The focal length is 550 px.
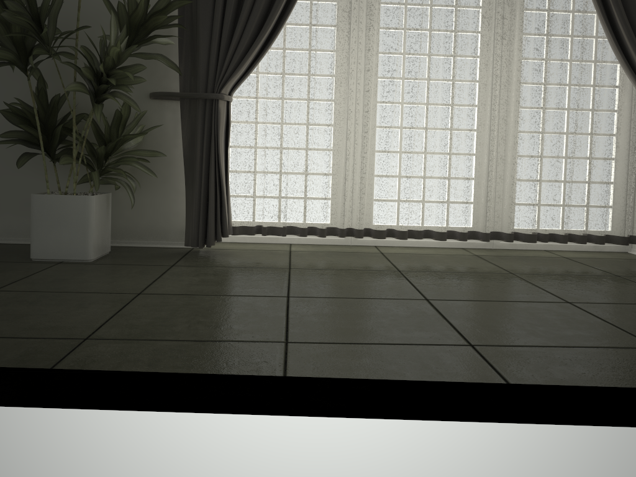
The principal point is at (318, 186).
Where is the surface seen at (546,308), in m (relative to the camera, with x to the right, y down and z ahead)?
(0.93, 0.50, 2.24)

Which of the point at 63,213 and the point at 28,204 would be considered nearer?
the point at 63,213

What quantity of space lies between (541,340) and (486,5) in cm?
239

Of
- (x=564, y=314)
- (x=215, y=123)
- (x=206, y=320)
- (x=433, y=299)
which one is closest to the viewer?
(x=206, y=320)

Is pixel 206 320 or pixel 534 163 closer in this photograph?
pixel 206 320

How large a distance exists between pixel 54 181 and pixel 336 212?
5.89ft

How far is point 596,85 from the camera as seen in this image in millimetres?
3476

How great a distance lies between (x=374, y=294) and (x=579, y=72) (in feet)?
7.00

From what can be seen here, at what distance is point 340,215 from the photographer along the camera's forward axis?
3474mm

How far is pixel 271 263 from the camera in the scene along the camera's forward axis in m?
3.03

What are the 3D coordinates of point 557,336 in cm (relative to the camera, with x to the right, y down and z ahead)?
(81, 51, 185)

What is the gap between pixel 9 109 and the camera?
10.1 feet

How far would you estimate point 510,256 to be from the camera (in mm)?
3532

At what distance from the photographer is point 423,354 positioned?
1640 millimetres

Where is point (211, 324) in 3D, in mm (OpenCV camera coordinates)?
(-364, 471, 1873)

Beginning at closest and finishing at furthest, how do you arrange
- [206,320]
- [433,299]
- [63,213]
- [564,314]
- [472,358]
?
[472,358] < [206,320] < [564,314] < [433,299] < [63,213]

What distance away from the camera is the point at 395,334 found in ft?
5.99

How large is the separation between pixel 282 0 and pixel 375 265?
1.61 metres

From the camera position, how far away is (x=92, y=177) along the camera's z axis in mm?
2952

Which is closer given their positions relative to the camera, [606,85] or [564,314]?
[564,314]

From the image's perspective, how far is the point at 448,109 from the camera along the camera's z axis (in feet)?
11.3

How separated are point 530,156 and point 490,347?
207cm

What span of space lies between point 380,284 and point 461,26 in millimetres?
1853
